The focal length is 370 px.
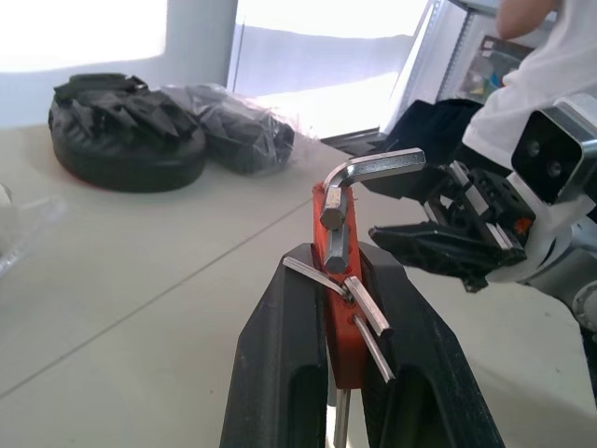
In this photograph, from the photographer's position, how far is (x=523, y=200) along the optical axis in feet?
0.704

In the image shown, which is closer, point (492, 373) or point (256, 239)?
point (492, 373)

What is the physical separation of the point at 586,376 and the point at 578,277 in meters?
0.207

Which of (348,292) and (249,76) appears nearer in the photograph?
(348,292)

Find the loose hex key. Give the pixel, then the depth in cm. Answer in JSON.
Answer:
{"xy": [376, 166], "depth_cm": 8.9}

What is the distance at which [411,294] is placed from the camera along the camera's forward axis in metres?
0.071

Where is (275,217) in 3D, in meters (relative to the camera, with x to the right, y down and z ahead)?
(-0.028, -0.011, 0.482)

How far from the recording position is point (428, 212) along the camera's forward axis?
242 millimetres

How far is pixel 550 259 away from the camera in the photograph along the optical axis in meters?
0.226

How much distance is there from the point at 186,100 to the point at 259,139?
0.152 meters

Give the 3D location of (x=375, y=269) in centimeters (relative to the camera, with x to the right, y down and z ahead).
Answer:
(1.6, 0.9, 7.7)

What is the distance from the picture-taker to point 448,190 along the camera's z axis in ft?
0.769

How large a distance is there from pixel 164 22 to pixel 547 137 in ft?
2.801

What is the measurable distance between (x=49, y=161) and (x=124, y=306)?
0.861 ft

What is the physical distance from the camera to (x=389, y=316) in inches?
2.57

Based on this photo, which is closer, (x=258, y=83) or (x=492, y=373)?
(x=492, y=373)

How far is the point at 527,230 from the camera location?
20.8cm

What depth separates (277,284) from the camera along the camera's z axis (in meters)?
0.076
